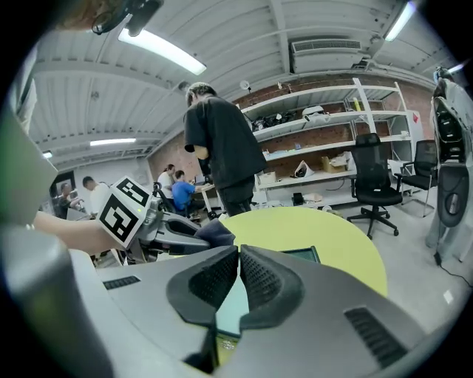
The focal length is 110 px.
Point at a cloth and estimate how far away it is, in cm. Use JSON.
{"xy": [182, 189], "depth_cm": 204.8}
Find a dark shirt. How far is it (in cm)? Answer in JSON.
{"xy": [216, 125], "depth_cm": 59.3}
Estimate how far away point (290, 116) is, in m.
1.419
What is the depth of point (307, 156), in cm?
198.5
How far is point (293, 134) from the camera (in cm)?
199.5
